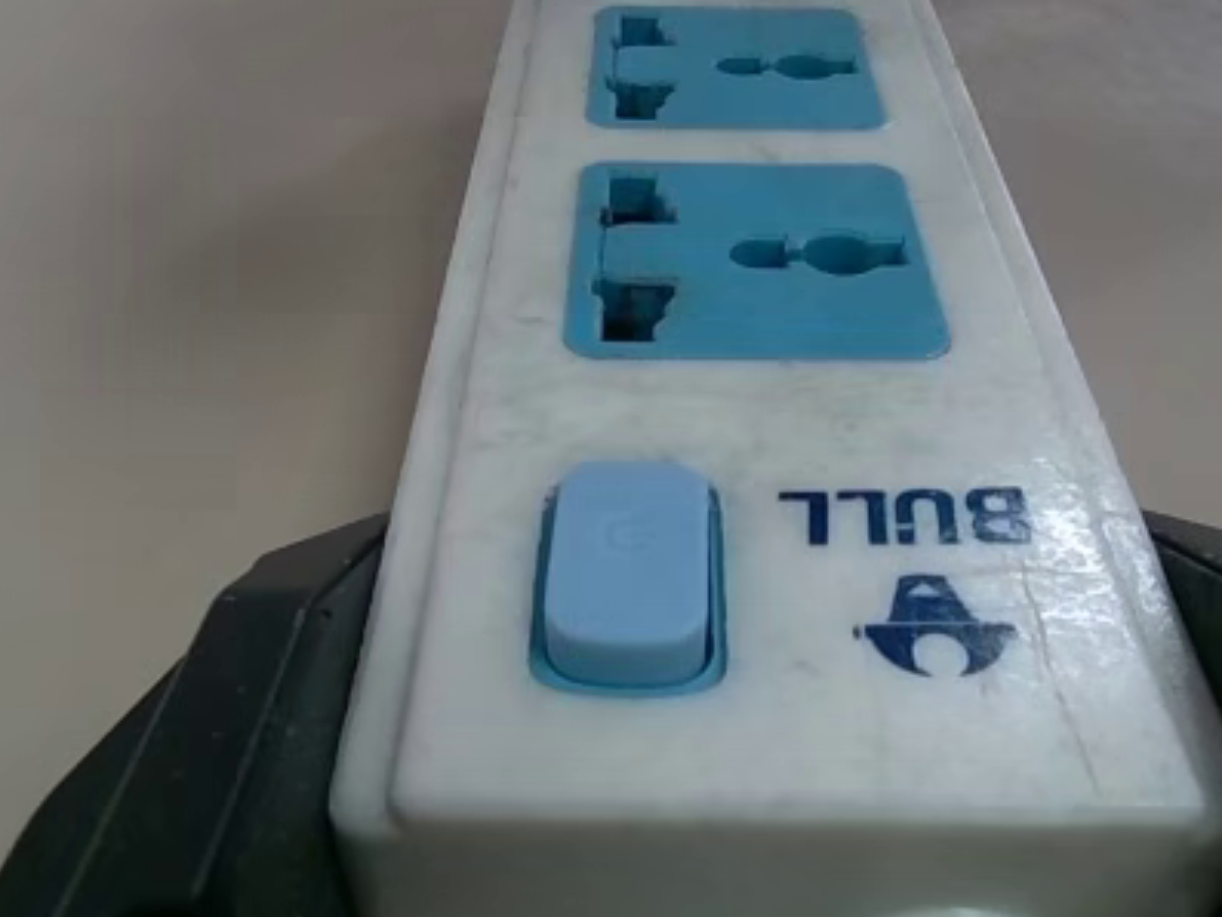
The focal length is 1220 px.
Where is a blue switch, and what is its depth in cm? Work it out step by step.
Pixel: (626, 616)
Edge pixels: (540, 578), (715, 578)
Span in pixels = 715 − 540 = 175 px
Real span ≈ 1.2 cm
Depth = focal length × real span ÷ span in pixels = 1220 × 1.2 ÷ 175 = 8.4 cm
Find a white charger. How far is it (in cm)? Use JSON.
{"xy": [786, 721], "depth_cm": 7.5}
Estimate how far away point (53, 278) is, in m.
0.170
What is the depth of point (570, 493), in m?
0.086
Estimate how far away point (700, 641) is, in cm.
7.8
